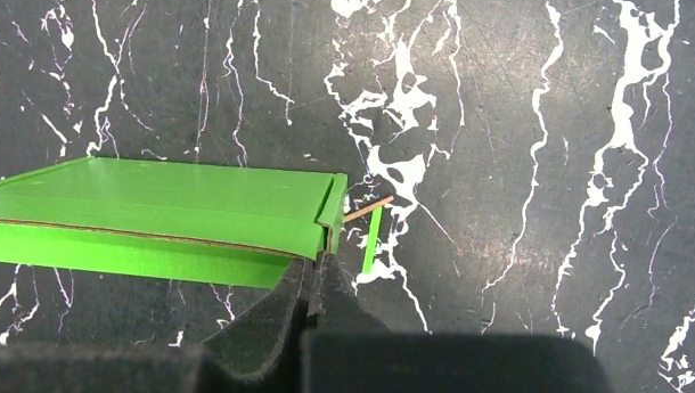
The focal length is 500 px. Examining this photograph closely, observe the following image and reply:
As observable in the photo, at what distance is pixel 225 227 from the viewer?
0.501 ft

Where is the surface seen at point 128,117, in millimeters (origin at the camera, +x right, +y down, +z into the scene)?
(-107, -38, 239)

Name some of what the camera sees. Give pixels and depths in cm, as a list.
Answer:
- box (140,207): 16.6 cm

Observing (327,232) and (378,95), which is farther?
(378,95)

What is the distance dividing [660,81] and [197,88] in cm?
21.0

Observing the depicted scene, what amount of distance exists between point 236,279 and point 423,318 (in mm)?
124

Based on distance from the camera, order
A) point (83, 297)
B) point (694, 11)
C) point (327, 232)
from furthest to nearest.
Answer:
1. point (83, 297)
2. point (694, 11)
3. point (327, 232)

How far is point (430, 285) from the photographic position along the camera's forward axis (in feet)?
0.808

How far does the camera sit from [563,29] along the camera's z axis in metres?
0.219

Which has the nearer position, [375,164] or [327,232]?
[327,232]

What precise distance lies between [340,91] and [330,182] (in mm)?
44

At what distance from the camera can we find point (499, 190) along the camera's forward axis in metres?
0.235

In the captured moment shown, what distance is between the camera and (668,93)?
221 millimetres

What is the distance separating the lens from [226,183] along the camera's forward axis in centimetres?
20.4

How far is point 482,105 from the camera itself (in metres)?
0.227

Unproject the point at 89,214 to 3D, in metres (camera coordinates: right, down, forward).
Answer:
(-0.083, 0.006, 0.156)

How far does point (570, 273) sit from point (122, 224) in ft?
0.660

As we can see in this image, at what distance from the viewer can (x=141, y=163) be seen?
0.233 meters
